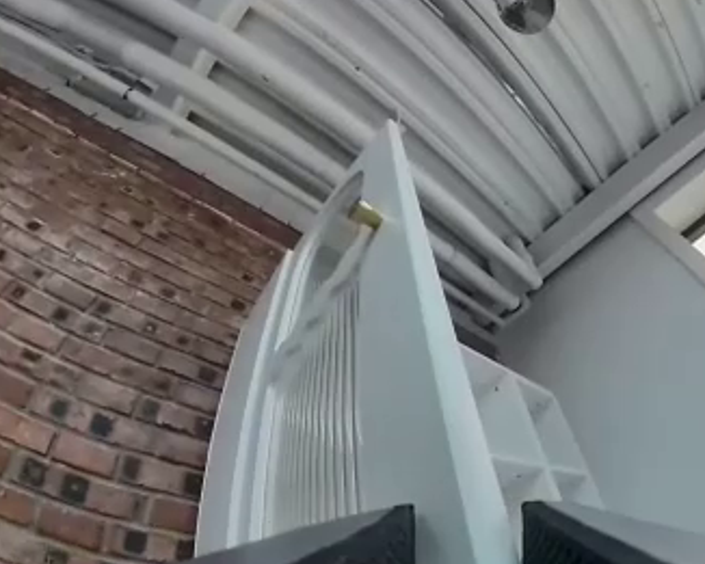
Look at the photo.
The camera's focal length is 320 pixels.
Prompt: When you look at this picture and think about how far things are from the camera, which would you say is nearer, the point at (x=262, y=119) or the point at (x=407, y=357)?
Response: the point at (x=407, y=357)

Prompt: What distance is the point at (x=621, y=217) from the camera at?
Response: 139.3 cm

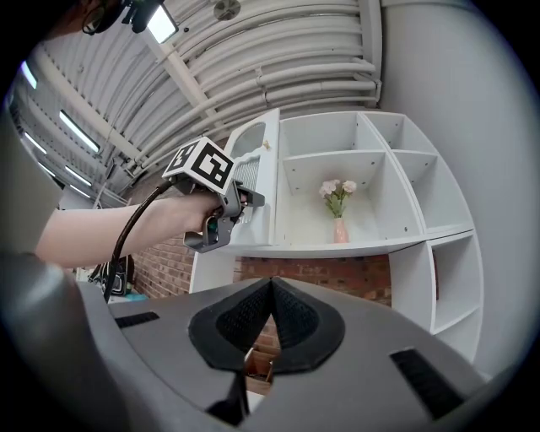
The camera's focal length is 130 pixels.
Prompt: When you look at this picture and think about how far things are from the camera, which would you say is nearer, the point at (x=378, y=249) or the point at (x=299, y=184)?
Response: the point at (x=378, y=249)

Prompt: What distance is the point at (x=181, y=167) from the camera at?
Response: 13.7 cm

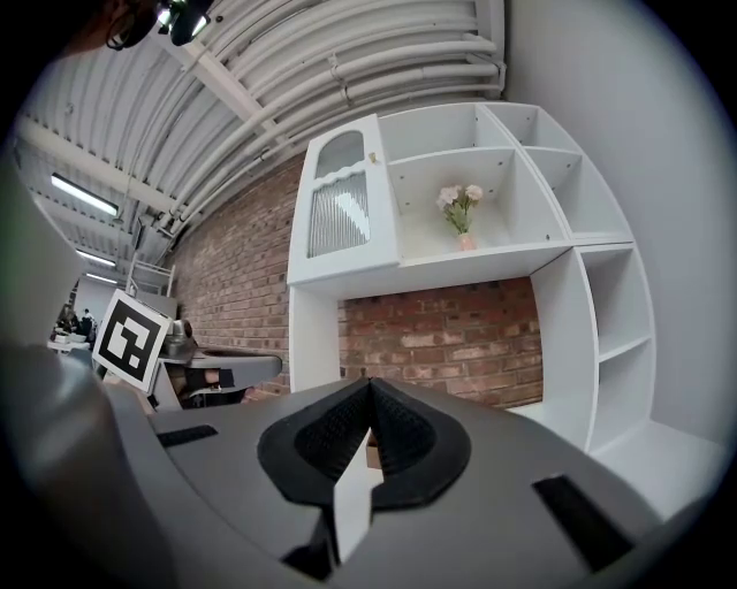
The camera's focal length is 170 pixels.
Prompt: When you look at this picture and think about how far things are from the camera, which would you say is nearer, the point at (x=386, y=181) or the point at (x=386, y=131)?
Response: the point at (x=386, y=181)

Prompt: What distance is the point at (x=411, y=275) from the camera at?
Response: 42.3 cm

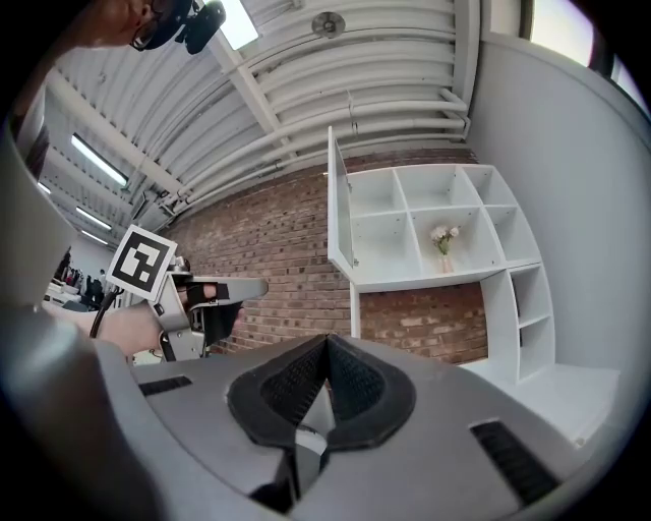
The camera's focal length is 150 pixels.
Prompt: When you look at this picture and think about how far things are from the camera, which would you say is nearer, the point at (x=268, y=275) or the point at (x=299, y=178)?
Response: the point at (x=268, y=275)

Prompt: What distance is the point at (x=447, y=145) from the camera at?
Response: 111.7 cm

